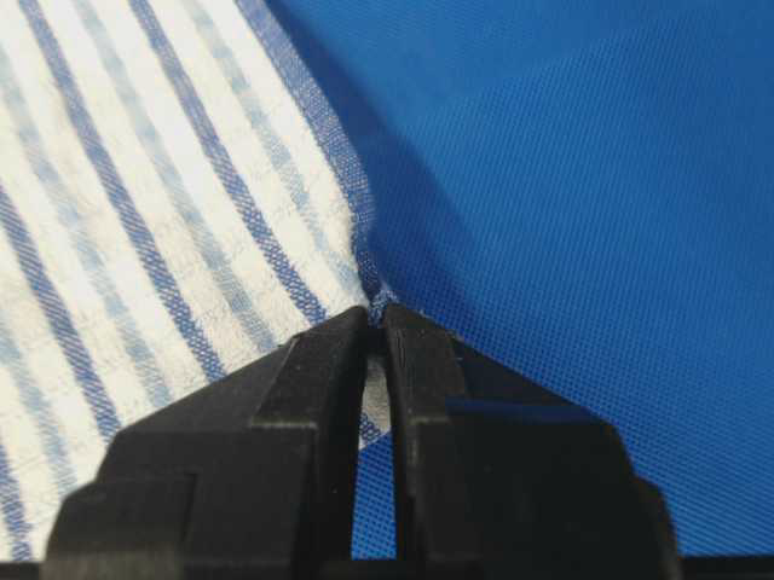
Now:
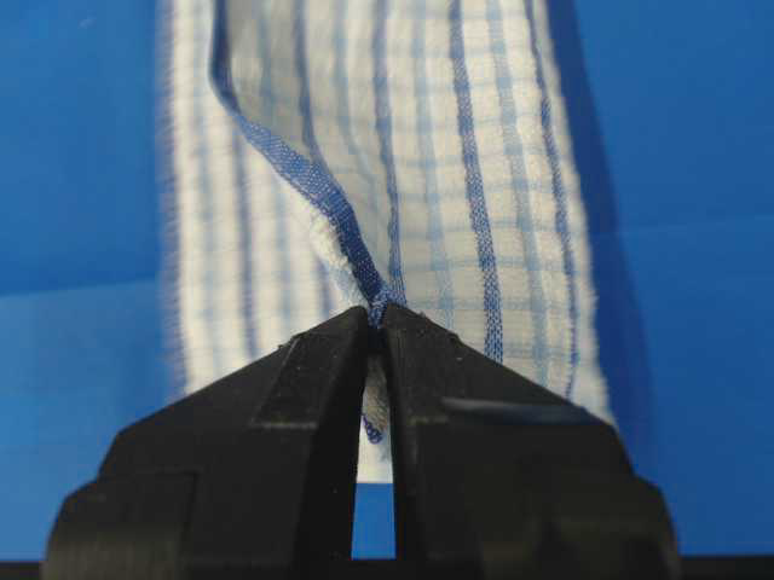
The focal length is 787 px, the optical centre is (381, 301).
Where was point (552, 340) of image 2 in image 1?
out of view
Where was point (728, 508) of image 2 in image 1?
out of view
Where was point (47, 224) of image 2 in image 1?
out of view
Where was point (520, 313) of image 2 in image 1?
out of view
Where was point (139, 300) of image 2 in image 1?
out of view
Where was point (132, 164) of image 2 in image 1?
out of view
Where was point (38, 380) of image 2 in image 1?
out of view
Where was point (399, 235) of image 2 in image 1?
out of view
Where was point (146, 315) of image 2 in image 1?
out of view
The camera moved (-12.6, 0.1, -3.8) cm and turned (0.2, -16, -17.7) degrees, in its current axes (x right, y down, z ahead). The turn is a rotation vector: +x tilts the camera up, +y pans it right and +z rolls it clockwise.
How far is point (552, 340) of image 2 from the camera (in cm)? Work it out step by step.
Same point in image 1: out of view, so can't triangulate
Depth by eye ≈ 24.1 cm
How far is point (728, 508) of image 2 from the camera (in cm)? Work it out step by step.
Same point in image 1: out of view, so can't triangulate
Depth by eye ≈ 22.6 cm
